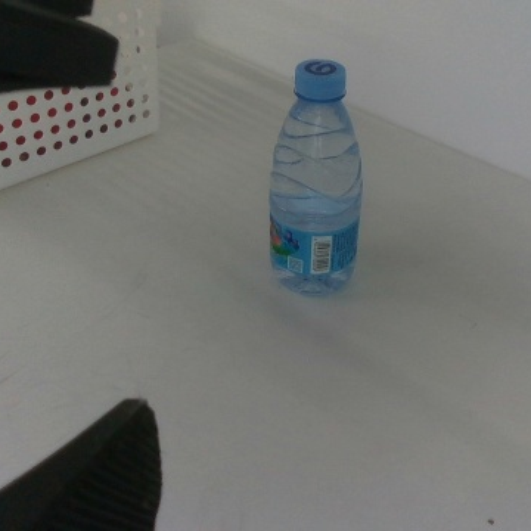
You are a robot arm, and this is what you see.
How much is the width of the bottle? A rough figure will do. Use a full sentence.
=> The estimated width of the bottle is 62 mm.
Say which is nearer to the lens: the dustbin or the bottle. Use a full sentence.
=> Measured from the camera, the closer of the dustbin and the bottle is the bottle.
